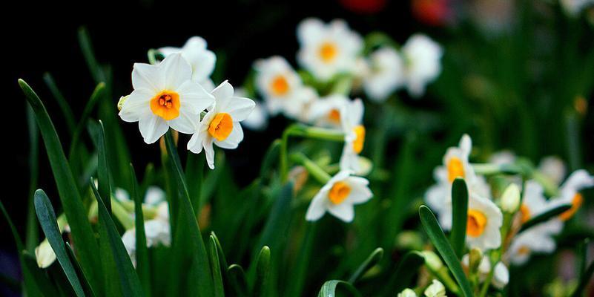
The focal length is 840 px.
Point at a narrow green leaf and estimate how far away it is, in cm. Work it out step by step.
Location: (66, 189)
Edges: (21, 79), (99, 283)
Size in the image = √((99 − 21)² + (283 − 79)²) = 218 px
Physical size ≈ 10.0 cm
Depth = focal length × physical size / size in the image = 840 × 10.0 / 218 = 38.5 cm
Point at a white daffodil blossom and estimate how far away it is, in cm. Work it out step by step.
Location: (165, 98)
Edges: (125, 121), (192, 81)
Size in the image = √((192 − 125)² + (121 − 81)²) = 78 px
Physical size ≈ 3.3 cm
Depth = focal length × physical size / size in the image = 840 × 3.3 / 78 = 35.5 cm
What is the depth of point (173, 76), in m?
0.361
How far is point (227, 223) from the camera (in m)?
0.465
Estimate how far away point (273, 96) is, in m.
0.569
